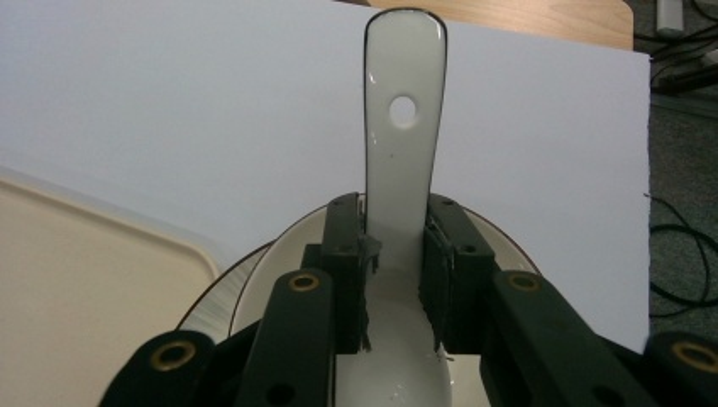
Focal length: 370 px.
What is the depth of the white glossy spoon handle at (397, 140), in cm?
8.5
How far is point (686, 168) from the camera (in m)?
0.996
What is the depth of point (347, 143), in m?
0.251
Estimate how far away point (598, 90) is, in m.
0.261
